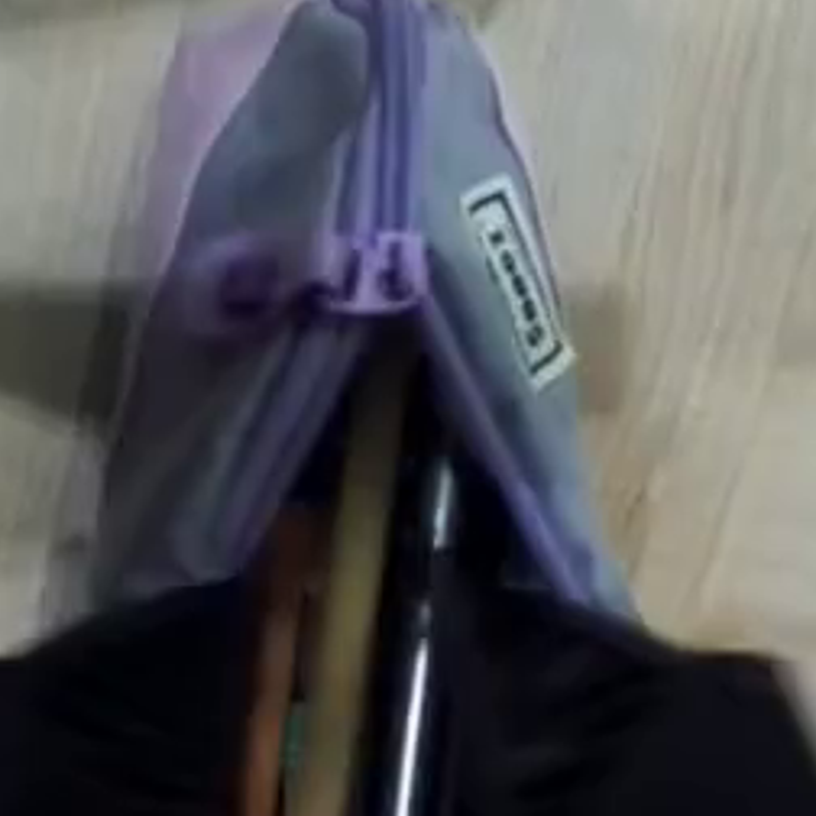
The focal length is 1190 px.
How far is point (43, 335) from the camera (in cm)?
27.4
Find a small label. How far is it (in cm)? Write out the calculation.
Pixel: (493, 202)
Opposite edges: (484, 182), (558, 376)
Apparent size = √((558 − 484)² + (376 − 182)²) = 208 px
Real size ≈ 4.1 cm
Distance from the camera = focal length × real size / apparent size = 1190 × 4.1 / 208 = 23.5 cm
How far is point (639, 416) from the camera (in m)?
0.29
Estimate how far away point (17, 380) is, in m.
0.28
